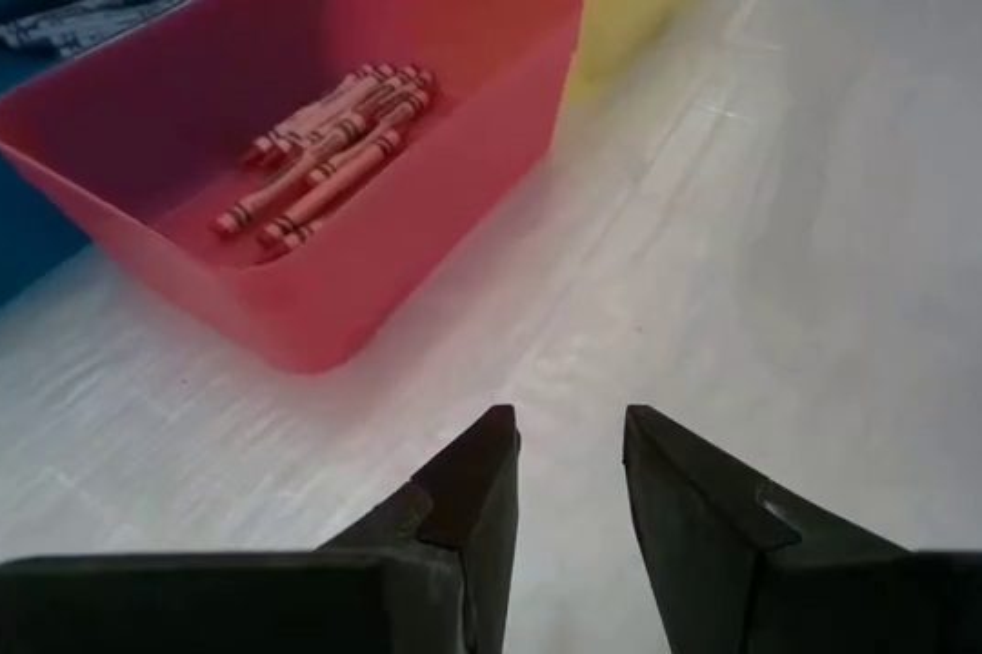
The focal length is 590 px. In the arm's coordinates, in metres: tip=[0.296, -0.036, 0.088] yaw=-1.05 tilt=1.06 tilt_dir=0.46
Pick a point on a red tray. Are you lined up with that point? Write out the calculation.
Red tray: at (320, 273)
Where the gripper would land if lowered vertically: (523, 580)
Error right in the picture ≈ -0.063 m
Error up in the picture ≈ 0.065 m
Picture right, in the arm's axes = (cos(yaw), sin(yaw)) = (cos(-1.05), sin(-1.05)) = (0.498, -0.867)
Picture up, in the arm's axes = (-sin(yaw), cos(yaw)) = (0.867, 0.498)
Move = error right × picture right + error up × picture up = -0.063 × (0.498, -0.867) + 0.065 × (0.867, 0.498) = (0.025, 0.087) m
Goal = tip + move = (0.296, -0.036) + (0.025, 0.087) = (0.321, 0.051) m
Distance to move = √(0.025² + 0.087²) = 0.091 m
Lined up (within 0.02 m)? 0.091 ≥ 0.02, so no
